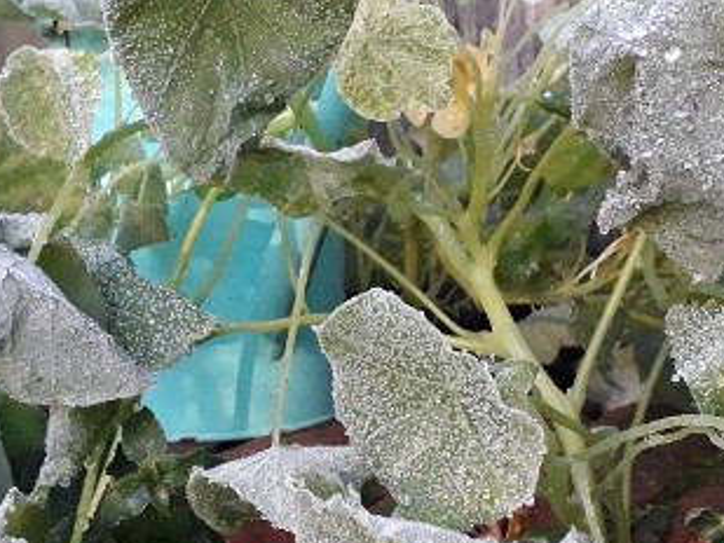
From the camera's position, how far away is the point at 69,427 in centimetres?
47

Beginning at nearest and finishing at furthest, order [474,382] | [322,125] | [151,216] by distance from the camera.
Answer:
[474,382] → [151,216] → [322,125]

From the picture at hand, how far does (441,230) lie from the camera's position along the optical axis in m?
0.56

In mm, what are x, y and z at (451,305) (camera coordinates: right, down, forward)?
(59, 23, 840)

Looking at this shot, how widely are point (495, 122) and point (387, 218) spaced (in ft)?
0.43

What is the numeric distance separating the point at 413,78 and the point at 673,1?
0.46ft

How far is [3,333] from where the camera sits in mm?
424

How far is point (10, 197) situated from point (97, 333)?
18cm

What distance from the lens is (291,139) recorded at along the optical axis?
69cm

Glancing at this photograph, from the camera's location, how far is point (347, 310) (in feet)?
1.38

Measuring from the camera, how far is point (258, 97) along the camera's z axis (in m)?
0.44

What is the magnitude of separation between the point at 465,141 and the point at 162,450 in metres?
0.25

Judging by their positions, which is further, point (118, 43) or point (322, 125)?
point (322, 125)

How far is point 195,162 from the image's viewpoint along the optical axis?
0.45 meters

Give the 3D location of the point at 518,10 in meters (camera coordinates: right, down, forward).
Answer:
(0.12, -0.20, 0.98)

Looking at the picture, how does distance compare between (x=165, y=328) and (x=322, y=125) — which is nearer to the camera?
(x=165, y=328)

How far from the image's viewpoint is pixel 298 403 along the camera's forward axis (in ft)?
2.41

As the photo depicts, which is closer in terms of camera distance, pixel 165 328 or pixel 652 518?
pixel 165 328

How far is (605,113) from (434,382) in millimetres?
106

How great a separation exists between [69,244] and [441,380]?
163 millimetres

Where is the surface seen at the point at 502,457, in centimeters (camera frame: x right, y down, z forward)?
(5, 6, 41)

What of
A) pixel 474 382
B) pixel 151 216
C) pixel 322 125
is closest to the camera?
pixel 474 382

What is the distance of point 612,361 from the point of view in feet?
2.41
